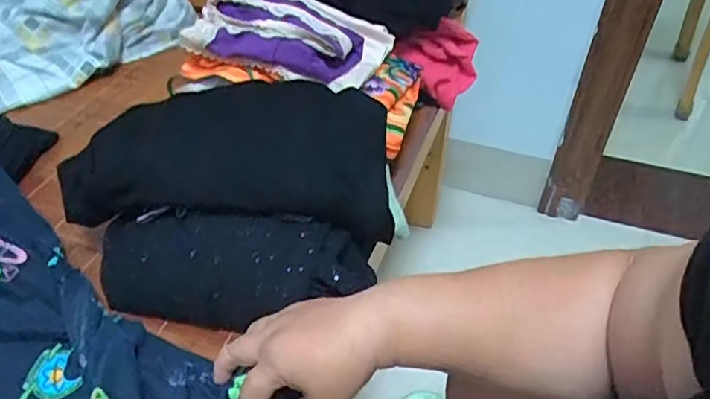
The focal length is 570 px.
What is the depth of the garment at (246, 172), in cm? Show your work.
Opposite edges: (60, 164), (386, 183)
Real size ~ 32.0 cm
Apparent size = sqrt((386 - 60)**2 + (183 - 164)**2) = 327 px
Distance from the camera = focal length * real size / apparent size = 570 * 32.0 / 327 = 55.8 cm
